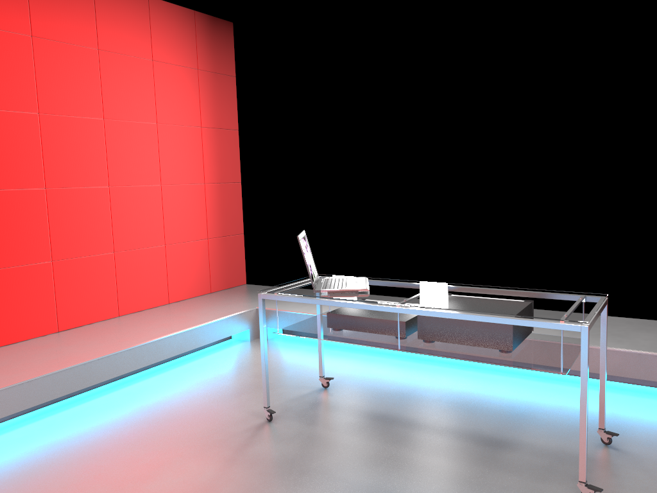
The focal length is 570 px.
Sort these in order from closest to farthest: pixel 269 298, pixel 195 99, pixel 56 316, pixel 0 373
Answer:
pixel 269 298
pixel 0 373
pixel 56 316
pixel 195 99

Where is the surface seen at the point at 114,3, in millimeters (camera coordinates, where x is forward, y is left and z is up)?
(4271, 1606, 1823)

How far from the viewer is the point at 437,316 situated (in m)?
2.38

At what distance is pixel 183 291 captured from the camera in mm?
4945

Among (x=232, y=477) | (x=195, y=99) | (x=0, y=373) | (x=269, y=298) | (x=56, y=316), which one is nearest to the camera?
(x=232, y=477)

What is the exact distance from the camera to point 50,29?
386cm

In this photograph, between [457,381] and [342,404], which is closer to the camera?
[342,404]

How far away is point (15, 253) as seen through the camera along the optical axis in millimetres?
3707

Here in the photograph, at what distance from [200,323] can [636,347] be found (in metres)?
2.80

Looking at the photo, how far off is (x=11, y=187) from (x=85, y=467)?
2017mm

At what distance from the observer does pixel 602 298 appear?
244 cm

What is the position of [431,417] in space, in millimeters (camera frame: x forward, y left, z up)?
(2941, -532, -884)

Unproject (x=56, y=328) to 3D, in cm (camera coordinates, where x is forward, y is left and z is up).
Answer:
(396, 190, -57)

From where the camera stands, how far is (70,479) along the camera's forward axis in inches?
96.1

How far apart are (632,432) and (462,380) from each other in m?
0.99

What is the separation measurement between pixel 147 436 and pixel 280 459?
0.75 meters

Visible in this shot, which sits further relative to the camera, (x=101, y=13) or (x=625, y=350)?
(x=101, y=13)

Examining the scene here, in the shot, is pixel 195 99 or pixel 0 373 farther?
pixel 195 99

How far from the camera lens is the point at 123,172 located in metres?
4.39

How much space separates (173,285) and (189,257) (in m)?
0.30

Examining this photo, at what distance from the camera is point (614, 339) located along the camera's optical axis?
335 cm

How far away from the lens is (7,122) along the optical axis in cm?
364

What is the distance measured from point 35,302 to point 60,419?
107cm
